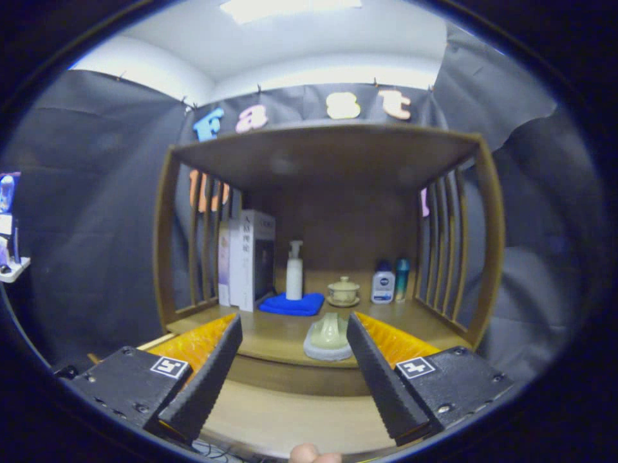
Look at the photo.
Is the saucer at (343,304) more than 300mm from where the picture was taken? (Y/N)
Y
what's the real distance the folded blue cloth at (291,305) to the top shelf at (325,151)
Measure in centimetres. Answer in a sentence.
The top shelf at (325,151) lies at a distance from the folded blue cloth at (291,305) of about 38.3cm.
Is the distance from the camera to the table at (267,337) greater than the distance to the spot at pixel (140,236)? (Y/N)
N
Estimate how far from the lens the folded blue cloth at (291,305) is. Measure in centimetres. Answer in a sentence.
The z-distance from the camera to the folded blue cloth at (291,305) is 44.9cm.
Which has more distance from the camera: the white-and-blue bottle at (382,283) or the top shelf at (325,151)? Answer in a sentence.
Of the top shelf at (325,151) and the white-and-blue bottle at (382,283), the one sitting further away is the white-and-blue bottle.
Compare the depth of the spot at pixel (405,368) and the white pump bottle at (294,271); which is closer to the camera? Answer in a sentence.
In this photo, of the spot at pixel (405,368) and the white pump bottle at (294,271), the one closer to the camera is the spot at pixel (405,368).
